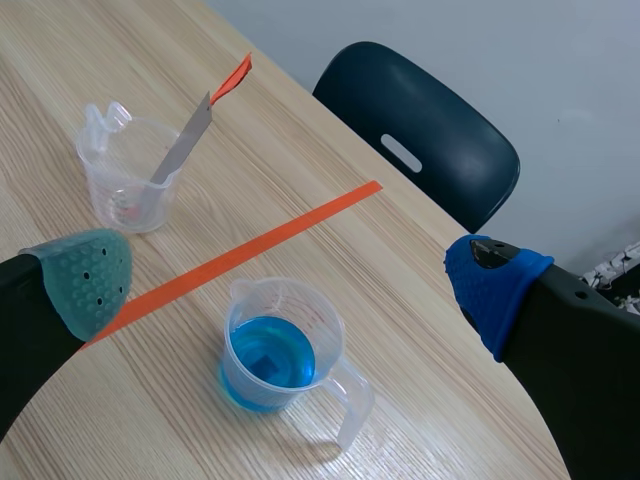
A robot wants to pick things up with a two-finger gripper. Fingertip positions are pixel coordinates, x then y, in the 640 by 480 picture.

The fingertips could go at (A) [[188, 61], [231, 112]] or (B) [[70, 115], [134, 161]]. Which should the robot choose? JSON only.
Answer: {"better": "B", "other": "slips"}

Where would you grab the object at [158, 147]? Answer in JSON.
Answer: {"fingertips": [[163, 74], [252, 95]]}

